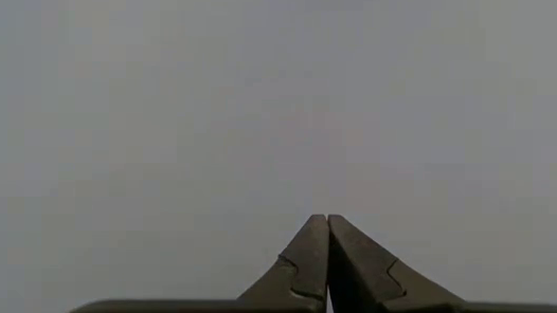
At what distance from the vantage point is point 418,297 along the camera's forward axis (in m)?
0.057

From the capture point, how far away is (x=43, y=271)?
13.7 centimetres

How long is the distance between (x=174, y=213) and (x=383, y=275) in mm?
99

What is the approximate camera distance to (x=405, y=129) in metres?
0.148

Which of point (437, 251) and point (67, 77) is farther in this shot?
point (67, 77)

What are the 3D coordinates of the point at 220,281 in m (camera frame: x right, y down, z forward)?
(-0.021, 0.047, 0.128)

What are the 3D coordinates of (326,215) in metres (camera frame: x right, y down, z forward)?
(0.019, 0.023, 0.135)

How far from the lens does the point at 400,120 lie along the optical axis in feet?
0.493

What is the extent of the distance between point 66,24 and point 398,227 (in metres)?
0.201

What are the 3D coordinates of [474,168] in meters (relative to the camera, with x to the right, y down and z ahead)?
(0.081, 0.005, 0.137)

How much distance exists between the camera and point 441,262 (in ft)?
0.404

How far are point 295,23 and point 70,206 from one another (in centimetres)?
13.6

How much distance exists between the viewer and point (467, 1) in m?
0.178

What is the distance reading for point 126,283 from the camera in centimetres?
13.1

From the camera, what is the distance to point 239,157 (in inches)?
5.91

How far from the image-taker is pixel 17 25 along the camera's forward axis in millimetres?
198

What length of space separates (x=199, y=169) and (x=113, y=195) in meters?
0.037

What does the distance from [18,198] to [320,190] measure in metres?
0.129

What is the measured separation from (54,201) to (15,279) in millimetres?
32
